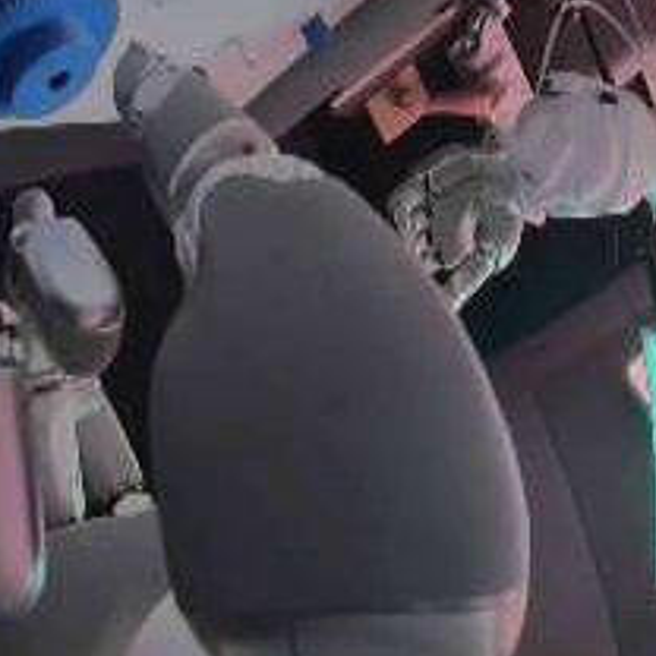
Distance of the surface at <1, 67> from the lens? Answer in a sentence.

The surface at <1, 67> sits about 89mm away.

Find the distance between the surface at <42, 99> and the camera. Tell me briefly.

107mm or so.

How far from the camera would you say the surface at <61, 80> is? Tell me briefly.

Somewhere near 111mm.

what depth is the surface at <222, 55> at
Answer in a sentence.

The camera is 249mm from the surface at <222, 55>.

What's the depth to the surface at <193, 23>? Answer in a sentence.

That's 188mm.

depth of the surface at <4, 67>
Tell me briefly.

Roughly 89mm from the viewpoint.

What is the depth value of the surface at <503, 83>? Tell me briefly.

Close to 1580mm.

what's the real distance the surface at <1, 67> to the surface at <193, 23>
Tell me briefly.

roughly 122mm

